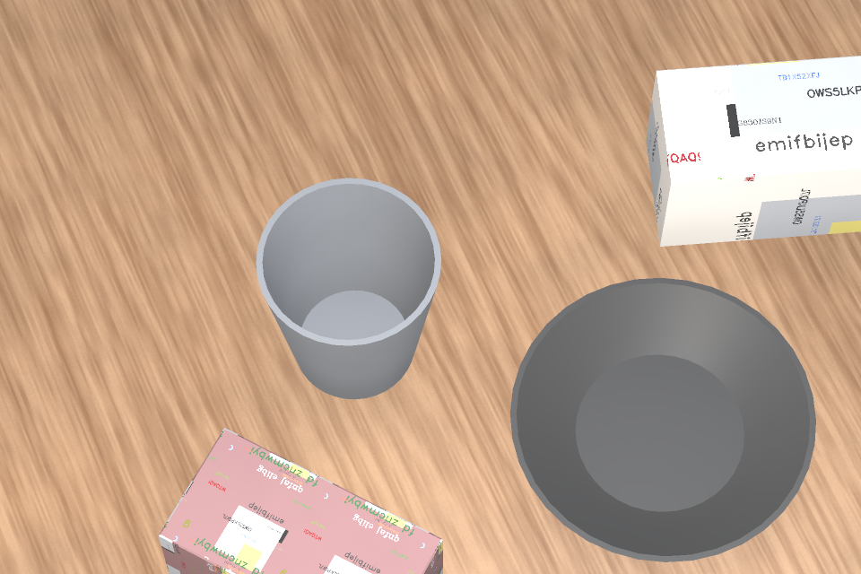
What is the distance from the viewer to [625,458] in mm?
1309

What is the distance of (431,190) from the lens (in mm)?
1375

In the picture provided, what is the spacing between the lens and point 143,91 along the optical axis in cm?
139.9

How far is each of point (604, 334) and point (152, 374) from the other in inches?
8.94

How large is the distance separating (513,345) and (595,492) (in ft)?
0.295

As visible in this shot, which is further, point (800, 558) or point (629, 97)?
point (629, 97)

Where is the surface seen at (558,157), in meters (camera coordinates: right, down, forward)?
(0.066, -0.067, 1.383)

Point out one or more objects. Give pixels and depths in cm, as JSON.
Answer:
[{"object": "cup", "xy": [350, 282], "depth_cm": 134.1}]

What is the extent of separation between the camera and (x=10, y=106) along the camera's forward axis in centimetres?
139.6

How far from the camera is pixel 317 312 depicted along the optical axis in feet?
4.403

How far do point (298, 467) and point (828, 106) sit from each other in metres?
0.319

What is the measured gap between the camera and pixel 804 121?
130.7 cm

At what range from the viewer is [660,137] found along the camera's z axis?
1323mm

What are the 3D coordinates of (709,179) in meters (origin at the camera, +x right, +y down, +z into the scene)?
(0.136, -0.052, 1.295)

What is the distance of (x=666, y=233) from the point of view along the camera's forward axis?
134.7 centimetres

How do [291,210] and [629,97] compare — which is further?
[629,97]

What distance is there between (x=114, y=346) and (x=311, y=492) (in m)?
0.165

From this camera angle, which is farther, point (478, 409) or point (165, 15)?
point (165, 15)
